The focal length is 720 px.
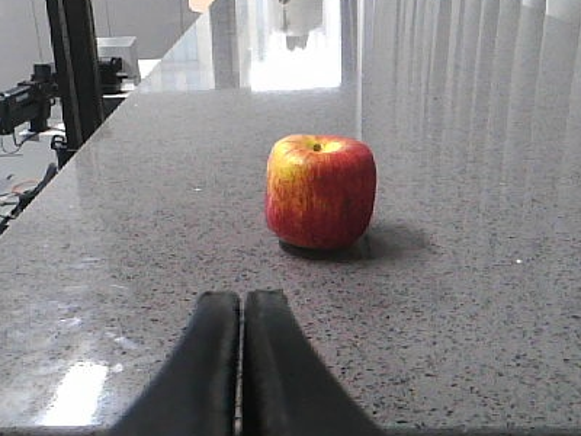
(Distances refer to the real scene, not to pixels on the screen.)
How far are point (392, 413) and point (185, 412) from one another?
23.0 cm

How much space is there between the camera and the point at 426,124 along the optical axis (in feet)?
2.302

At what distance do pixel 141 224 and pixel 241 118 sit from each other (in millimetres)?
293

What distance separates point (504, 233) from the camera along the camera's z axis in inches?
18.07

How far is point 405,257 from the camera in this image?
42.9cm

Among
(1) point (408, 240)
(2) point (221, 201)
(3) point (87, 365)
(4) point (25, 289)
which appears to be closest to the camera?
(3) point (87, 365)

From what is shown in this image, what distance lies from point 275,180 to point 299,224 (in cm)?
3.0

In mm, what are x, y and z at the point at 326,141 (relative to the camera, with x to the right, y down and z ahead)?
(22, -47, 441)

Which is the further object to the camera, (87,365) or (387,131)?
(387,131)

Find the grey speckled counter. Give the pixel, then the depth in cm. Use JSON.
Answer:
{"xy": [535, 276], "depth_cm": 40.6}

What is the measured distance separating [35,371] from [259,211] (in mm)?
211

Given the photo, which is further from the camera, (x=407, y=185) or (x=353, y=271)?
(x=407, y=185)

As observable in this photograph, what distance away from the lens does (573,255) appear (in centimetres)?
43.0

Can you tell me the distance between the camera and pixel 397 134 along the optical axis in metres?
0.670

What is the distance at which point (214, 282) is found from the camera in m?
0.407

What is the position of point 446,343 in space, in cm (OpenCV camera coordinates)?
(7.2, 5.8, 34.6)

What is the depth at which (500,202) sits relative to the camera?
0.507 m

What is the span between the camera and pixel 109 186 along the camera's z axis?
0.569m
